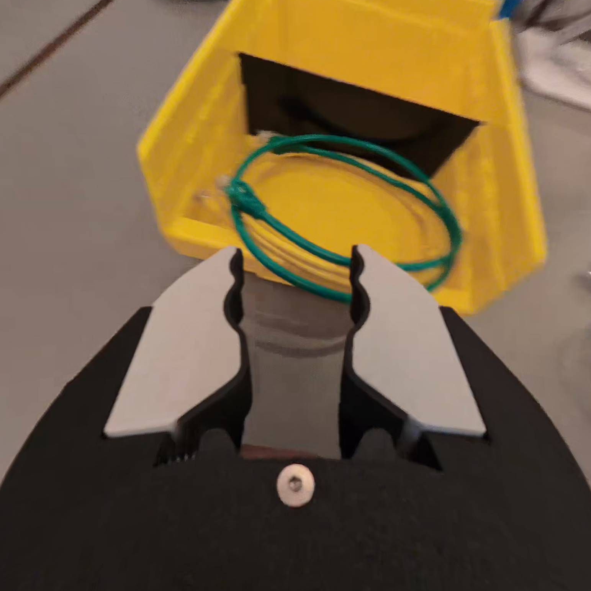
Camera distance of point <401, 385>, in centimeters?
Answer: Roughly 7.0 centimeters from the viewpoint.
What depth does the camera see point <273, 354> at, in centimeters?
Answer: Estimated at 22.3 centimeters.
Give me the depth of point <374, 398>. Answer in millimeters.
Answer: It's 68 millimeters away.
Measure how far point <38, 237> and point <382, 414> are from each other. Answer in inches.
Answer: My estimate is 10.9 inches.
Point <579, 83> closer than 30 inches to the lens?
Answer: yes
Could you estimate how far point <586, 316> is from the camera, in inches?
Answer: Its depth is about 10.4 inches.
